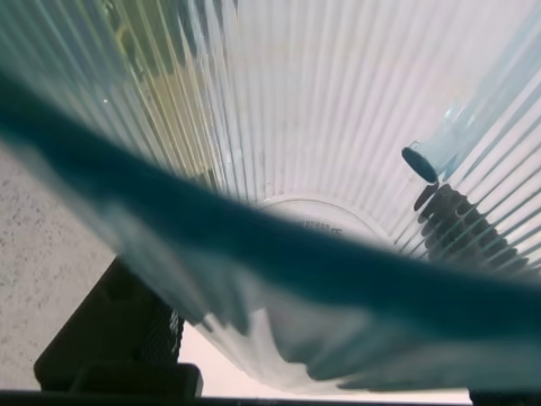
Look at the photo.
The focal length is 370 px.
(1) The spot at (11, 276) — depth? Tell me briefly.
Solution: 24.8 cm.
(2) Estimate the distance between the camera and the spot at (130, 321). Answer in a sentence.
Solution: The spot at (130, 321) sits about 7.7 cm away.
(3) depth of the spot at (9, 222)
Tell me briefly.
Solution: Close to 22.3 cm.
